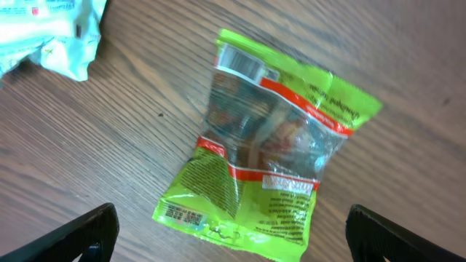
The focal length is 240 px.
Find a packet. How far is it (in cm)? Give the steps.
Location: (287, 112)
Opposite edges: (227, 246), (302, 64)
Apparent size = √((302 - 227)² + (246 - 64)²) = 197 px
True size ≈ 16.3 cm
Depth = focal length · true size / apparent size = 240 · 16.3 / 197 = 19.9 cm
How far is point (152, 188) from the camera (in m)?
0.242
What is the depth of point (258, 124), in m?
0.194
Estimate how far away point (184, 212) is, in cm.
17.6
